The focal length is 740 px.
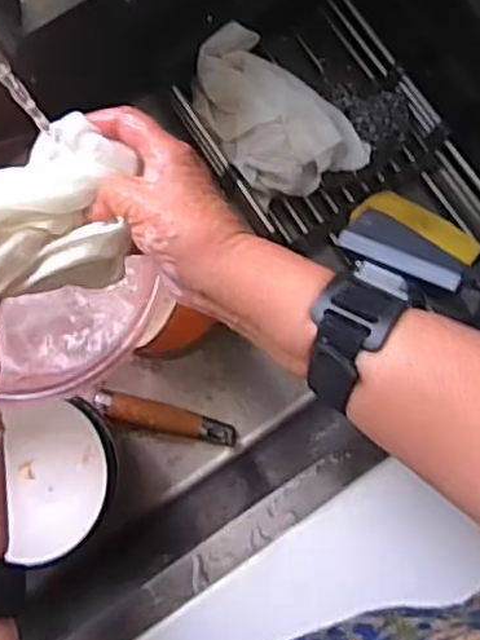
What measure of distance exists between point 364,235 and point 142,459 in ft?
1.224

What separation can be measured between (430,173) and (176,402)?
12.23 inches

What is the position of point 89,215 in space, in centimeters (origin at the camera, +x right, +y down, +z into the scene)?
(-8.5, -6.0, 41.3)

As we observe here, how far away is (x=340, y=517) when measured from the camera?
49.5 cm

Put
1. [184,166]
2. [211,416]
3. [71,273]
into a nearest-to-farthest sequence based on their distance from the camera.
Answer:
[184,166] < [71,273] < [211,416]

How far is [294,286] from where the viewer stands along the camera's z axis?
353 millimetres

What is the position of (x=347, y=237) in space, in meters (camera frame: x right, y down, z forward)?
(0.055, -0.044, 0.384)

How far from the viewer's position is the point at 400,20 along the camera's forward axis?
620 millimetres

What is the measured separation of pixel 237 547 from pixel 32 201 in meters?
0.246

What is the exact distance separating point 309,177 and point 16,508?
1.210ft

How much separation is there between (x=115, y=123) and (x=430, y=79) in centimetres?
33.5

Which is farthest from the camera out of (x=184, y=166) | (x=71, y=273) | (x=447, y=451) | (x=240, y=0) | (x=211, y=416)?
(x=211, y=416)

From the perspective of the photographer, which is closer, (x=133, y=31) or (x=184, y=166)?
(x=184, y=166)

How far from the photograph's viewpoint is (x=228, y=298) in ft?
1.215

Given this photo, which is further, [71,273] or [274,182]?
[274,182]

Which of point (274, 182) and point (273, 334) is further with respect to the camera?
point (274, 182)

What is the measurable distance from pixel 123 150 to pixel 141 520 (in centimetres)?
36.9

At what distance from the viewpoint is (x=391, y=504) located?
1.610 feet

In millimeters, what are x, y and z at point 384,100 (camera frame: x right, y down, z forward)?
(130, -198, 646)

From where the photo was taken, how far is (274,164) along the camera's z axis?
0.618m

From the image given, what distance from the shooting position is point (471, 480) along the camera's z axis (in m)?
0.329

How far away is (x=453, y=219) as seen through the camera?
683 mm

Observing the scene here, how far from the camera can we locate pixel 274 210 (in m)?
0.679
